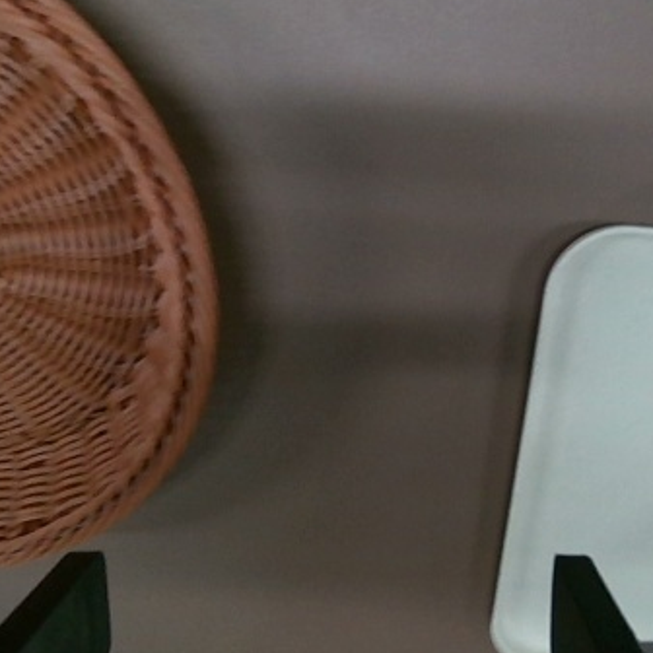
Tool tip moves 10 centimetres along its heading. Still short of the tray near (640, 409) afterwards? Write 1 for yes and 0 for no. 1
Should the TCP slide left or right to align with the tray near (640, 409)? right
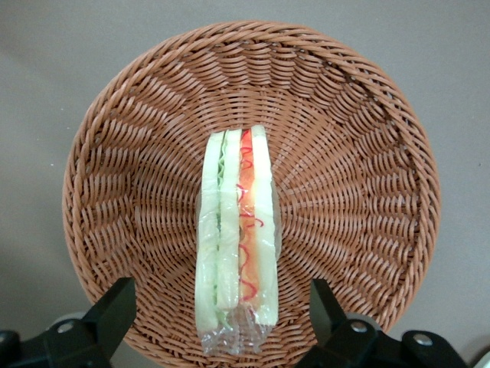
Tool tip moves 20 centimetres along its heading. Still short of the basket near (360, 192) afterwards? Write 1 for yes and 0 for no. 0
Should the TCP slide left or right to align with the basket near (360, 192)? right
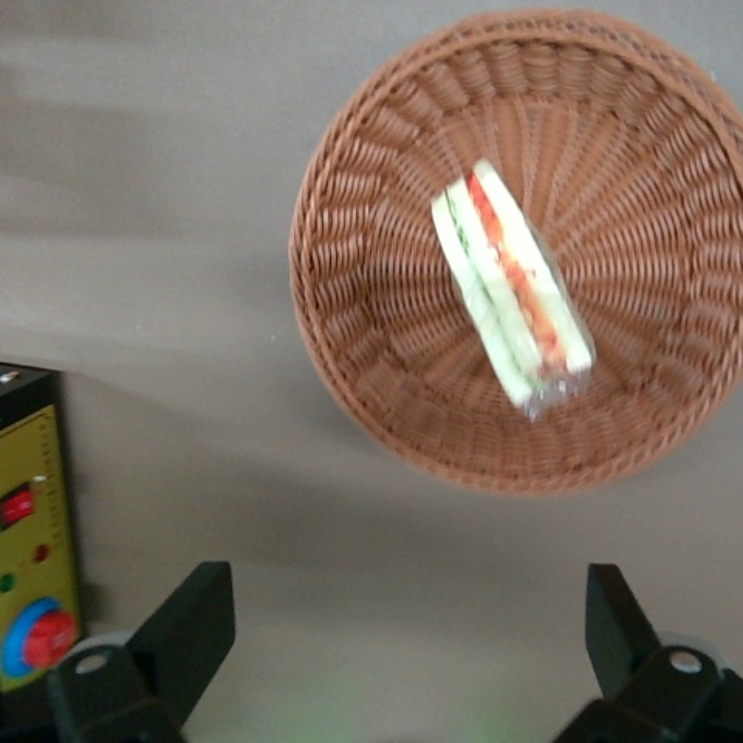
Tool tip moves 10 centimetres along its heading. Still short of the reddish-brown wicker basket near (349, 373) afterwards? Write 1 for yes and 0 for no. 1
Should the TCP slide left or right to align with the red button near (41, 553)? left
